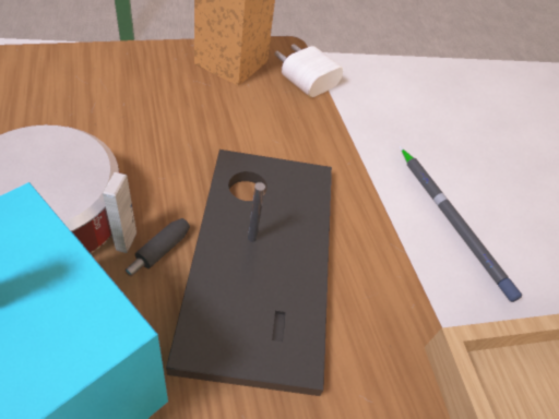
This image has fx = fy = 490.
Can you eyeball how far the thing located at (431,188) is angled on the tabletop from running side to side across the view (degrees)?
67°.
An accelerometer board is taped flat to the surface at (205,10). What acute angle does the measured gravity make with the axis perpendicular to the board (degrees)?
90°.
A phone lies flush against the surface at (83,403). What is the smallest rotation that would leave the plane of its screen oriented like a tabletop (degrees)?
90°.
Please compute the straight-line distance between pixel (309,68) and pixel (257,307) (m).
0.21 m.
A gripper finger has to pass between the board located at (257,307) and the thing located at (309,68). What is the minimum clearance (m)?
0.08 m.
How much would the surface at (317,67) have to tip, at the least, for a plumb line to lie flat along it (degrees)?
89°.
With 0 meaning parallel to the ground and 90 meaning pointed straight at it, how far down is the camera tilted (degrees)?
51°.
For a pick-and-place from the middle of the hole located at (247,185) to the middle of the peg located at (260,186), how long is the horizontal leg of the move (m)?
0.04 m.
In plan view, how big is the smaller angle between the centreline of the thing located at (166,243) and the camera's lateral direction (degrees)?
54°.
